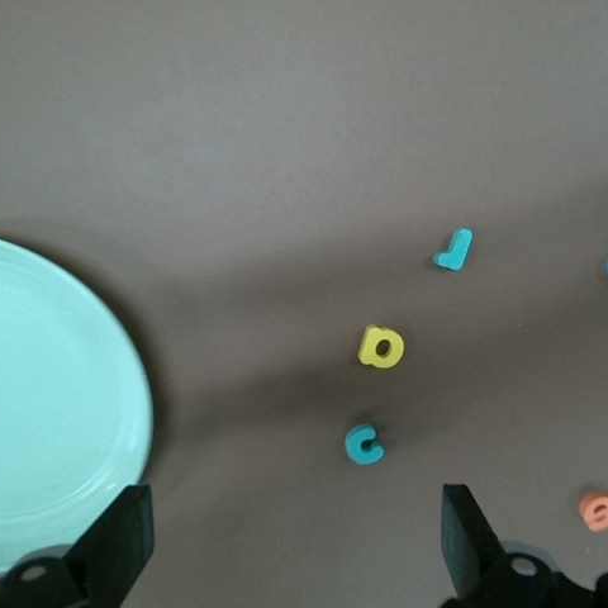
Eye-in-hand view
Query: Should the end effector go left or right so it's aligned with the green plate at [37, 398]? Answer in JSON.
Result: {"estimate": "left"}
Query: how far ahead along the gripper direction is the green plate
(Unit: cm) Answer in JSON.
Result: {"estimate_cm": 12}
